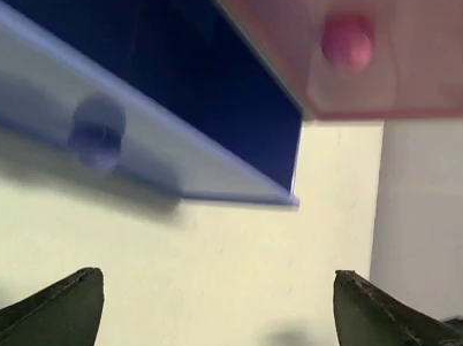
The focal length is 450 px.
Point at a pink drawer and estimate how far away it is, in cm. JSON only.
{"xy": [405, 0], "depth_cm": 14.3}
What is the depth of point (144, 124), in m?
0.152
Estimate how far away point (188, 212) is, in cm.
29.3
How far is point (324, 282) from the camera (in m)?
0.567
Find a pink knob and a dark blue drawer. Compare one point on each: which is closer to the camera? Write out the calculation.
Pink knob: pixel (347, 33), depth ≈ 15.8 cm
Dark blue drawer: pixel (98, 52), depth ≈ 21.5 cm
Comparison: 15.8 < 21.5
Closer to the camera: pink knob
